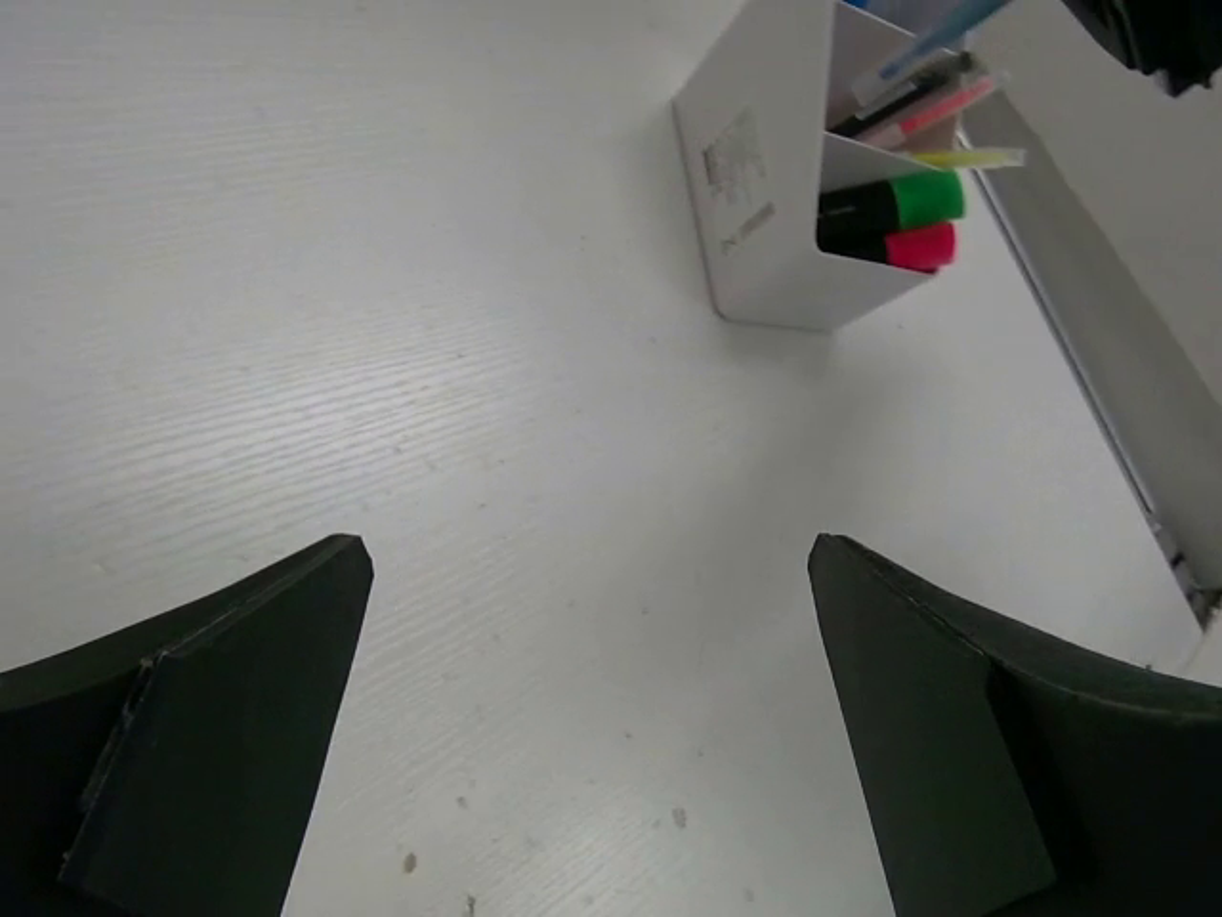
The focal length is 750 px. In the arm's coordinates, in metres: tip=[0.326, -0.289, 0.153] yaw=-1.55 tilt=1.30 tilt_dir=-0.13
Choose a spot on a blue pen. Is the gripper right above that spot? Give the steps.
Blue pen: at (871, 90)
Where the gripper would land: (404, 643)
Gap right in the image ~ 0.181 m
Gap up in the image ~ 0.270 m
Image right, in the arm's axes = (cos(yaw), sin(yaw)) = (cos(-1.55), sin(-1.55)) = (0.021, -1.000)
Image up, in the arm's axes = (-sin(yaw), cos(yaw)) = (1.000, 0.021)
Move = gap right * image right + gap up * image up = 0.181 * (0.021, -1.000) + 0.270 * (1.000, 0.021) = (0.274, -0.175) m
New position = tip + move = (0.326, -0.289) + (0.274, -0.175) = (0.600, -0.464) m
Distance to move = sqrt(0.274**2 + (-0.175)**2) = 0.325 m
Lined up (within 0.02 m)? 0.325 >= 0.02, so no
